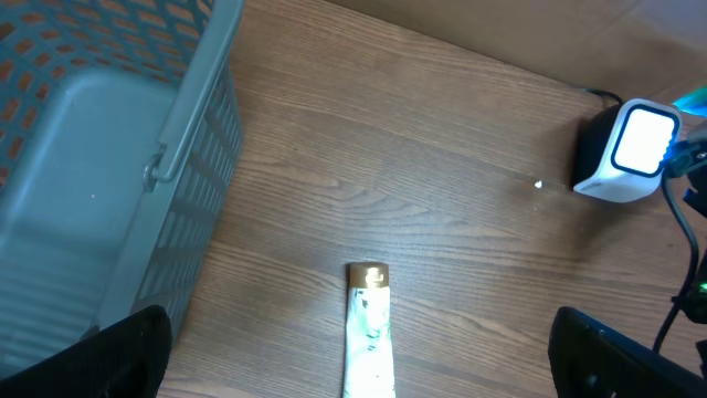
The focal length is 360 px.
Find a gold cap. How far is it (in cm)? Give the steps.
Location: (367, 274)
Edges: (349, 275), (388, 275)
Apparent size = 388 - 349 = 39 px
Physical size ≈ 4.7 cm
Depth = focal length * physical size / apparent size = 360 * 4.7 / 39 = 43.4 cm
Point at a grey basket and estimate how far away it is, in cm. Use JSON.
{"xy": [122, 123], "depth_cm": 45.8}
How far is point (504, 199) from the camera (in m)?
0.51
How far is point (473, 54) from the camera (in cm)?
53.9
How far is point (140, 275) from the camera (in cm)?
20.7
